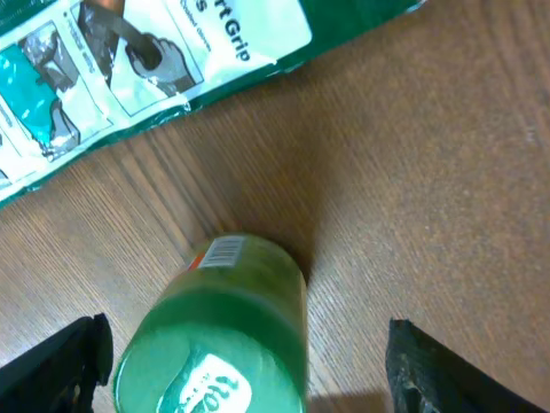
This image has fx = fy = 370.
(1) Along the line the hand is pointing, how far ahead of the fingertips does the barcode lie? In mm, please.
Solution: Roughly 67 mm.
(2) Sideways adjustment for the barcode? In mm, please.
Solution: For the barcode: 7 mm to the left.
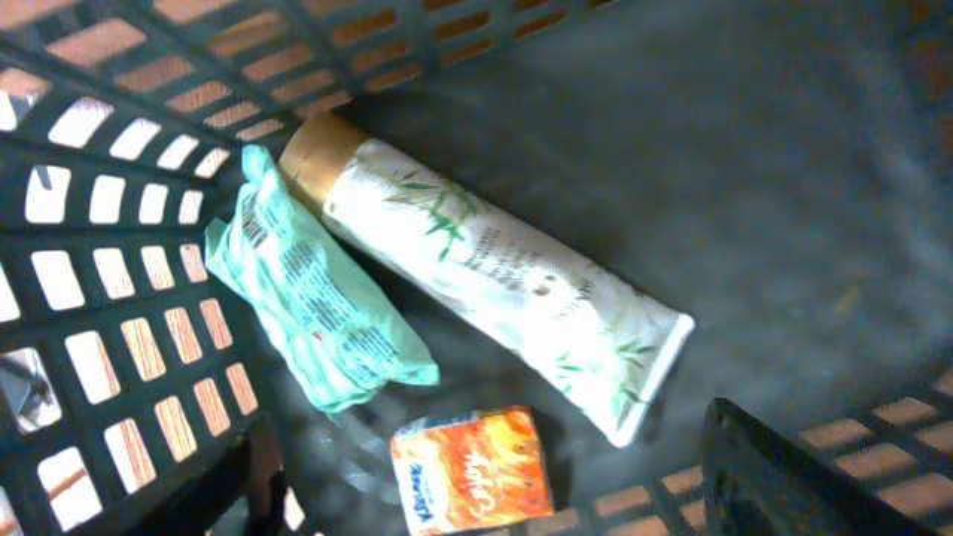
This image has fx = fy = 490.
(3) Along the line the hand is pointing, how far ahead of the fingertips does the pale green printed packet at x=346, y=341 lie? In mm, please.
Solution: Roughly 106 mm.
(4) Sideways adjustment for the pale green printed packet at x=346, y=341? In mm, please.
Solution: For the pale green printed packet at x=346, y=341: 57 mm to the left.
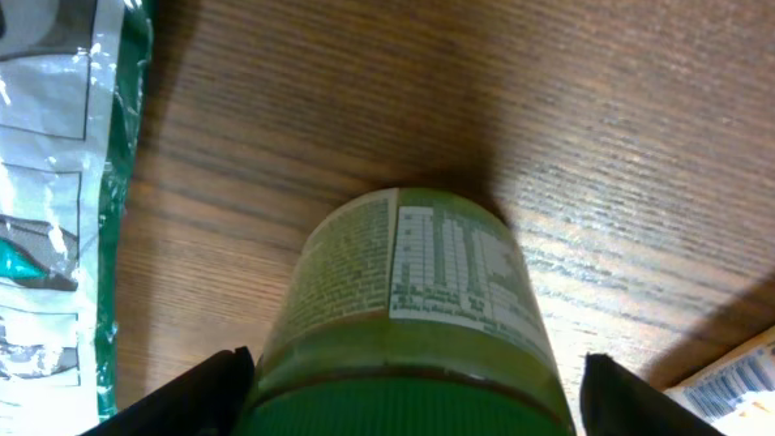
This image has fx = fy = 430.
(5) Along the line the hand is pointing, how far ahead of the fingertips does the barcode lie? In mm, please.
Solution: Roughly 31 mm.
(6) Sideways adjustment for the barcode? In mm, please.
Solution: For the barcode: 102 mm to the right.
